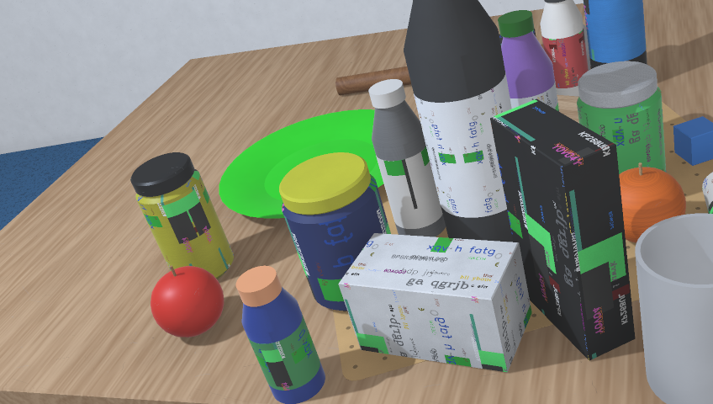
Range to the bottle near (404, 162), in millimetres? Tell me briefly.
Around 674 millimetres.
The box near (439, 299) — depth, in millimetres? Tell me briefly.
Close to 539 millimetres.
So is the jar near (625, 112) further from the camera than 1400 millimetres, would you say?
No
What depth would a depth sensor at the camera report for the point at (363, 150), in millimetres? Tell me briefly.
Close to 896 millimetres.
